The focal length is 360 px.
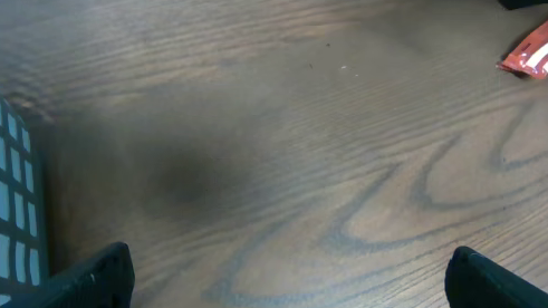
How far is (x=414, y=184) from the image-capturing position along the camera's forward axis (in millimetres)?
362

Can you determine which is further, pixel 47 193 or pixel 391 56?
pixel 391 56

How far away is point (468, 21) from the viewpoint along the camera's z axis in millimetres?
456

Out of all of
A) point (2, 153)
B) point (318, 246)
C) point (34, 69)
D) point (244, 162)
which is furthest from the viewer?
point (34, 69)

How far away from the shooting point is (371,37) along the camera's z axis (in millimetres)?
433

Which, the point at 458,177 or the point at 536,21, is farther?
the point at 536,21

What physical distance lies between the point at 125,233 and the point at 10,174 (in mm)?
100

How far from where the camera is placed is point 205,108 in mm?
380

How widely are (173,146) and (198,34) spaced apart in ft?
0.473

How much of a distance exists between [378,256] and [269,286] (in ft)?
0.339

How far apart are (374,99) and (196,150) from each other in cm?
20.0

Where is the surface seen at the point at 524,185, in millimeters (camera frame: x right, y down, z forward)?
(266, 34, 371)

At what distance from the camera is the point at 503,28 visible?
1.498ft

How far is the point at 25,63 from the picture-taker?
390 millimetres

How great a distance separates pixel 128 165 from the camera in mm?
351

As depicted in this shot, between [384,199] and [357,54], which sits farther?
[357,54]

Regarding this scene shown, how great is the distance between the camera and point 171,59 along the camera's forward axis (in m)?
0.402

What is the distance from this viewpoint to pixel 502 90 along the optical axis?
1.367ft

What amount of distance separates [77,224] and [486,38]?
50.8 centimetres

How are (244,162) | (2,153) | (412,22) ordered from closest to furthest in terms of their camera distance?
(2,153), (244,162), (412,22)

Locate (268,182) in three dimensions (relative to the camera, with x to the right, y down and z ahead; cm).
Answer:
(-0.5, 2.7, 35.3)

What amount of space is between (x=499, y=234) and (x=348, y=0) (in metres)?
0.324

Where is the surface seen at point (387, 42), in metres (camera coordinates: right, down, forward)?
(0.140, -0.136, 0.432)
